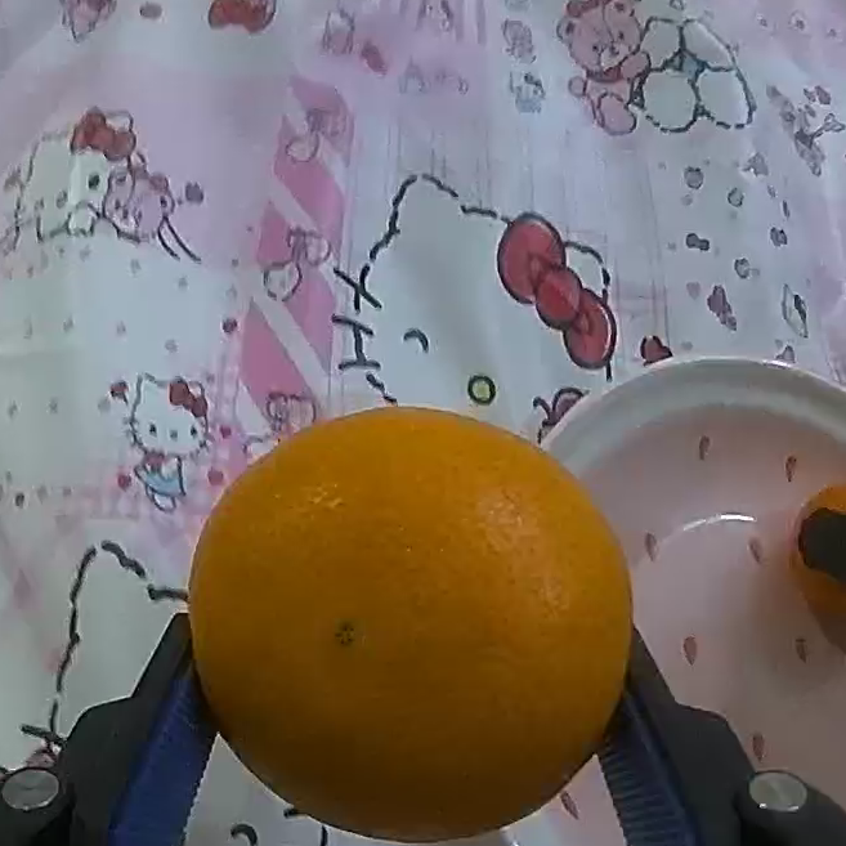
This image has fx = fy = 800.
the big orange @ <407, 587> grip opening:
5.6 centimetres.
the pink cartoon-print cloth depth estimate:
28.1 centimetres.
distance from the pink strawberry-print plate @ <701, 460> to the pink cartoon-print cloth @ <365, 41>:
19.8 centimetres.
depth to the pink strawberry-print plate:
24.3 centimetres.
